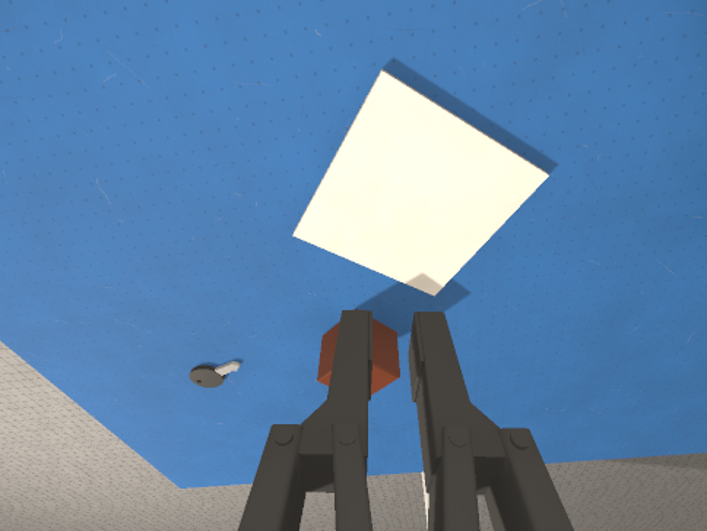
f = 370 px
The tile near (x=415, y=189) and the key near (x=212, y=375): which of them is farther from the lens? the key
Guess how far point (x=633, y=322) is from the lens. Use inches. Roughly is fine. 10 inches
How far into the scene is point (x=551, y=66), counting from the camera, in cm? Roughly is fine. 15 centimeters
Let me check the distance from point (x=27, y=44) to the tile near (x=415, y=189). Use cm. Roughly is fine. 18 centimeters
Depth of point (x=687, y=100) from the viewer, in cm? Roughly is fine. 16 centimeters
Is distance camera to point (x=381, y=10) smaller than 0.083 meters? no
